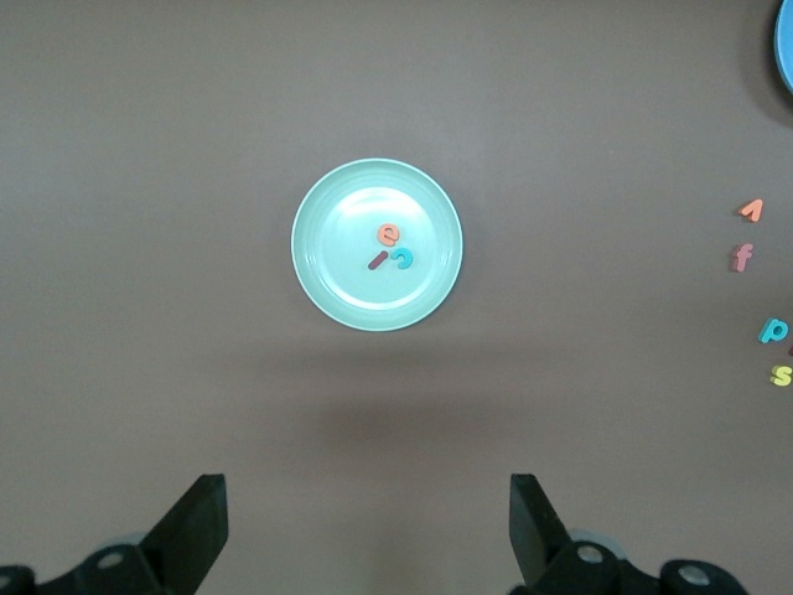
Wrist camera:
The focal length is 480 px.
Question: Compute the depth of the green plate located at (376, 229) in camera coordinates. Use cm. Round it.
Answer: 57 cm

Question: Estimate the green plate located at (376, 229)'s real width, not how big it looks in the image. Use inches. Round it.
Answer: 8 in

